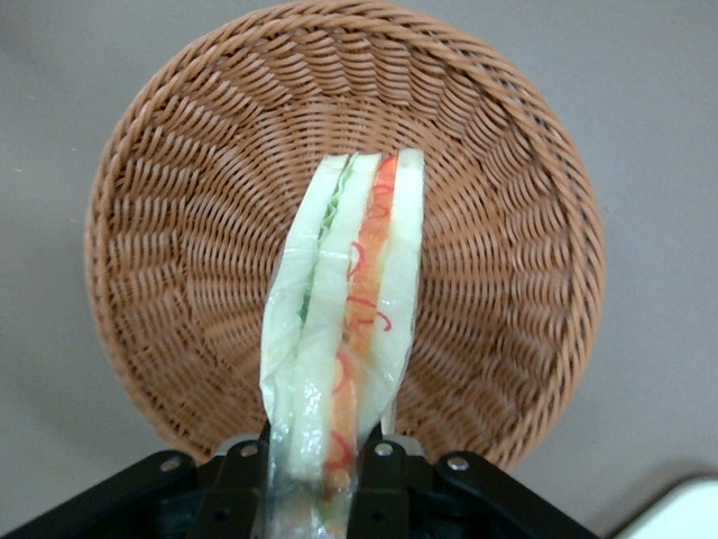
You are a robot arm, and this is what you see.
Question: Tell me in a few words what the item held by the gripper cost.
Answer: Can't tell from the photo

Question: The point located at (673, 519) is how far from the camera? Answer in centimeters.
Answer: 29.1

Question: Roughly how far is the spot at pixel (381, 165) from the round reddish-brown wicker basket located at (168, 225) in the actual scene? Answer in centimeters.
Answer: 16.1

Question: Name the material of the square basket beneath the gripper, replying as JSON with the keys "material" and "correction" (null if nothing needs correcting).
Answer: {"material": "wicker", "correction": "The basket is round, not square."}

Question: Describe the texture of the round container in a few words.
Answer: Woven, ridged wicker

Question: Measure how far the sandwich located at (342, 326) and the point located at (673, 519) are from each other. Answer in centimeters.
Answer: 30.1

